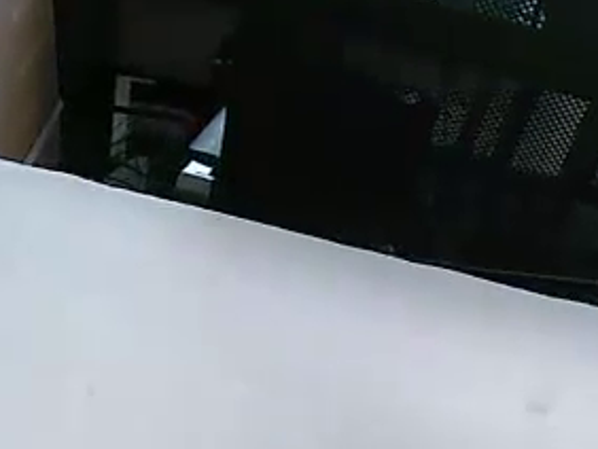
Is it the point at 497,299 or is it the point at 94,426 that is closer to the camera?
the point at 94,426

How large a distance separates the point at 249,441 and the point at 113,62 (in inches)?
47.62

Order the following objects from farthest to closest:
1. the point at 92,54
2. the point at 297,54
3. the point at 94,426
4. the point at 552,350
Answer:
the point at 92,54 > the point at 297,54 > the point at 552,350 > the point at 94,426

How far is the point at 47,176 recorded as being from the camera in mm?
527

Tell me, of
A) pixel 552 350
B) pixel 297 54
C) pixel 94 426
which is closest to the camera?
pixel 94 426

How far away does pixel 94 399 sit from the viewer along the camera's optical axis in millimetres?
390

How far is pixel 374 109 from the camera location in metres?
0.636

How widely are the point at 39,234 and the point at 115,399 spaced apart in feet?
0.399

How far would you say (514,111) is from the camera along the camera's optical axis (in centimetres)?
60.4

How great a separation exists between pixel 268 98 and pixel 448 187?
0.138m

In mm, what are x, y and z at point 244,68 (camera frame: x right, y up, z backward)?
(-36, 105, -659)

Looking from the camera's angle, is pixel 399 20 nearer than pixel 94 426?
No

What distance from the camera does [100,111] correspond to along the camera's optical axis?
149.9cm

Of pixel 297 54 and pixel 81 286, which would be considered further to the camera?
pixel 297 54

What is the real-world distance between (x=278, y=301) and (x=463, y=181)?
0.745ft

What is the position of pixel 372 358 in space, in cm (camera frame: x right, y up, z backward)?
(3.5, -6.4, -44.8)

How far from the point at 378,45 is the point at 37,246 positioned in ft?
0.814

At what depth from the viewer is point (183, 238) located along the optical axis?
0.503 metres

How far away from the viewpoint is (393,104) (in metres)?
0.627

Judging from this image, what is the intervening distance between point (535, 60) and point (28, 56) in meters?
0.853

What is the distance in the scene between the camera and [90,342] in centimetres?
42.0

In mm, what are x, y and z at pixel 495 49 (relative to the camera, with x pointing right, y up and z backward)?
(116, 103, -569)

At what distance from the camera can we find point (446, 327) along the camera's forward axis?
48.1 cm
